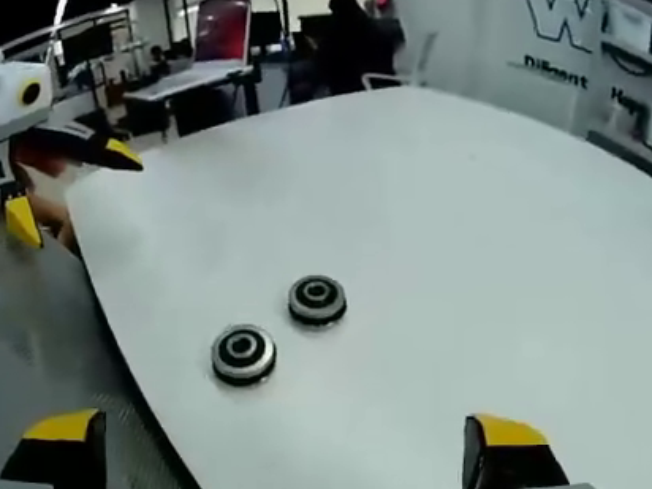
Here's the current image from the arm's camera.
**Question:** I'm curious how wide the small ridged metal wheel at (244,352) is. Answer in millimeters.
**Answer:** 43 millimeters.

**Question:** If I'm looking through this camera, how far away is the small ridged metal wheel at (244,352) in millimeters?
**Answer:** 214 millimeters.

